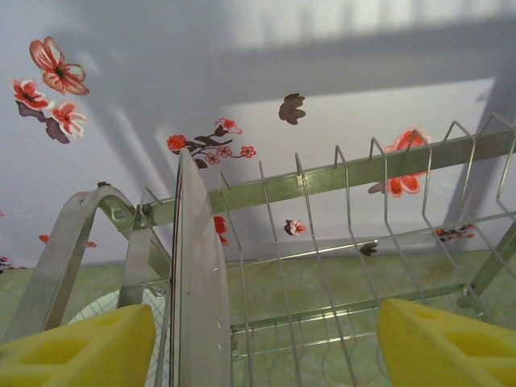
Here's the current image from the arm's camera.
Does the TCP fall short of the rack near 43,301 after 8 centimeters along its heading? (yes/no)
no

Is the rack near 43,301 left or right of the robot hand?
left

